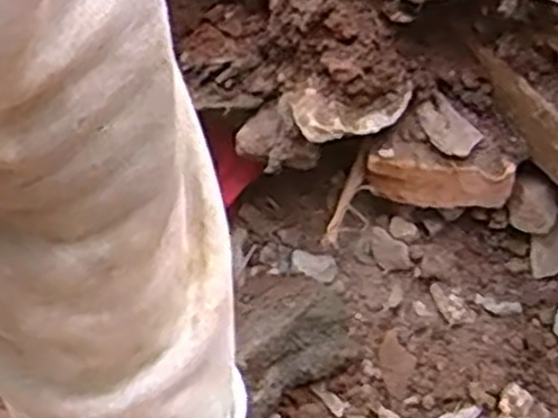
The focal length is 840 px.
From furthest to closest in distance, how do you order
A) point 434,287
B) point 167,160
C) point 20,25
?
point 434,287 → point 167,160 → point 20,25

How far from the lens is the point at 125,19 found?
238mm

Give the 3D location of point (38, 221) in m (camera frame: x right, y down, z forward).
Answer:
(-0.072, 0.004, 0.256)

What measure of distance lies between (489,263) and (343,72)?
17.9 centimetres

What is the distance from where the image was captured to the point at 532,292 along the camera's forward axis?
56.8 centimetres

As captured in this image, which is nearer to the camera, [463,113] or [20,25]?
[20,25]

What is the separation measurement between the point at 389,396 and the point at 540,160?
0.190 meters

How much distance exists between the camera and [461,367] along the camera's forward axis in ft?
1.873

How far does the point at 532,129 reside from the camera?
513 mm

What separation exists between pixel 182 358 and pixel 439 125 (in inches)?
11.35

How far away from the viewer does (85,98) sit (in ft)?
0.782

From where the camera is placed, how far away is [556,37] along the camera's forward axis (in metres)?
0.471

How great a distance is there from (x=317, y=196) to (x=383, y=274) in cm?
7.7

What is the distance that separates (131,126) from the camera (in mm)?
251

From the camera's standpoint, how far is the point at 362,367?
58.9cm

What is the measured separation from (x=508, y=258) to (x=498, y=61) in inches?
5.71

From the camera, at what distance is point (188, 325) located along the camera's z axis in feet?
0.979

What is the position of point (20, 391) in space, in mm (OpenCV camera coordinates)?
(-89, 63, 289)

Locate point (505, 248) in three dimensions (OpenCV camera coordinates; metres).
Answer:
(0.157, 0.027, 0.580)

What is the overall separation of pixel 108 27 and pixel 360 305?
413 millimetres

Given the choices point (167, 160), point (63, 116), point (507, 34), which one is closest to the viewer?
point (63, 116)

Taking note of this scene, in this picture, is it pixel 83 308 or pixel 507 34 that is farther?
pixel 507 34

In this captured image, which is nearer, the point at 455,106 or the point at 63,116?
the point at 63,116
